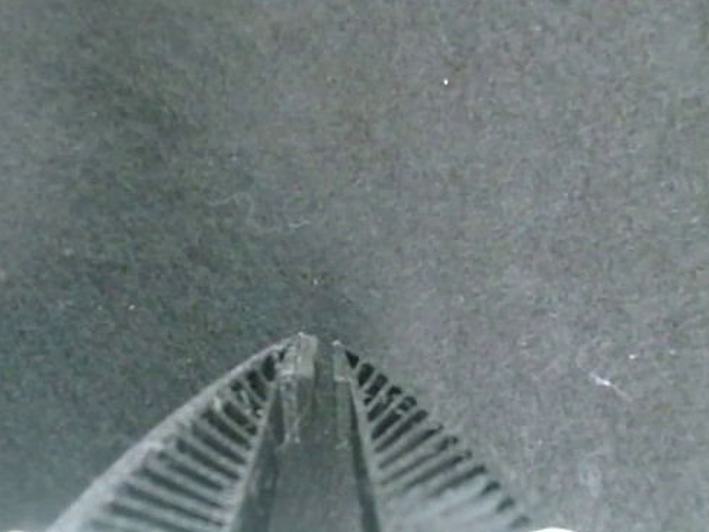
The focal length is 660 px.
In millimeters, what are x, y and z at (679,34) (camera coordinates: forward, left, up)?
(167, -81, 58)

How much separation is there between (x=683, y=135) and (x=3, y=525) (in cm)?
19.4

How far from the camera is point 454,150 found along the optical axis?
0.549 ft

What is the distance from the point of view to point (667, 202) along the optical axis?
6.46 inches

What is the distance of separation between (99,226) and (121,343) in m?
0.03

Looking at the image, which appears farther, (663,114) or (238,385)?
(663,114)

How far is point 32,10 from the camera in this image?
0.18 metres

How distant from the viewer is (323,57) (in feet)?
0.56

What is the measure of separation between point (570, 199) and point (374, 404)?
0.08 metres

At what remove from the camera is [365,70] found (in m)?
0.17

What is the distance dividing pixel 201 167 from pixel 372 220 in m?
0.05

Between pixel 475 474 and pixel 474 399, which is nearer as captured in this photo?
pixel 475 474

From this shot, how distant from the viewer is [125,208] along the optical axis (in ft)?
0.56

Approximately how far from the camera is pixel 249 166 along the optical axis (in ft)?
0.56

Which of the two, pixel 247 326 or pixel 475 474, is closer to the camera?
pixel 475 474

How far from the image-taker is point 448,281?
16.5 cm

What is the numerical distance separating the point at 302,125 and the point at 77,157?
0.06 metres

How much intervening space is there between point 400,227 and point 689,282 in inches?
2.79

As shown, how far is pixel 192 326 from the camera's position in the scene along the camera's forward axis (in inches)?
6.54

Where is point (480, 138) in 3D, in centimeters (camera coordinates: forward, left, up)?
(16.7, -3.2, 3.2)

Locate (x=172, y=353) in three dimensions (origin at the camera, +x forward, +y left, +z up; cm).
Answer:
(16.6, 4.6, -2.2)
